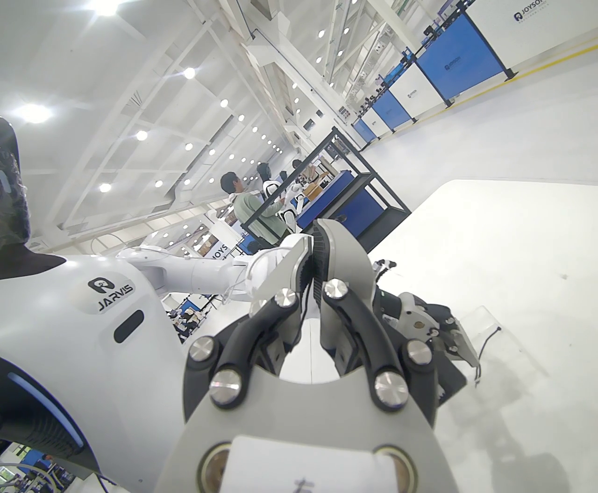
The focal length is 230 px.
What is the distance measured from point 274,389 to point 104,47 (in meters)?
3.664

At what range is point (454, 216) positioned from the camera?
60.0 cm

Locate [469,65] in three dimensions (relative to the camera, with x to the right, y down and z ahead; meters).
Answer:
(2.313, -2.374, 2.890)

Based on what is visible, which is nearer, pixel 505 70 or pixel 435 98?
pixel 505 70

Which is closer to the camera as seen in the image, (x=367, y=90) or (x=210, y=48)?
(x=210, y=48)

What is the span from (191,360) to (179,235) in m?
6.718

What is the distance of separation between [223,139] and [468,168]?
5.638 meters

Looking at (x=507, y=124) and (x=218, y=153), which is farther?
(x=218, y=153)

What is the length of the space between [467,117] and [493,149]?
137.6 cm

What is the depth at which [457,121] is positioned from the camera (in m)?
3.112

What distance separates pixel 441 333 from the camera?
0.262 metres

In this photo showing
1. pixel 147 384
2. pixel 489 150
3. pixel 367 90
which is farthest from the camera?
pixel 367 90

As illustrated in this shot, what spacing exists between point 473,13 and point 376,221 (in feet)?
9.808

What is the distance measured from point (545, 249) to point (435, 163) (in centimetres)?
277.7

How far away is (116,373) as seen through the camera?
30.4 centimetres

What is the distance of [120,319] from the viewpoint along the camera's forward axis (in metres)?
0.341

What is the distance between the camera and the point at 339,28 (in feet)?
16.242

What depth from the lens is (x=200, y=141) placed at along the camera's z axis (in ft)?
17.098

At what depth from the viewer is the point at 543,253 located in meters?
0.341

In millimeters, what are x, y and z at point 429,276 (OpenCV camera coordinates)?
(291, 93, 507)

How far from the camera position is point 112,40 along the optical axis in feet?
7.066

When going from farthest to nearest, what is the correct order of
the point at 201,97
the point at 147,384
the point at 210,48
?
the point at 201,97, the point at 210,48, the point at 147,384

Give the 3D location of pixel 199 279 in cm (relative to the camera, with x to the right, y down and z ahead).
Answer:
(-22.6, 9.5, 48.4)
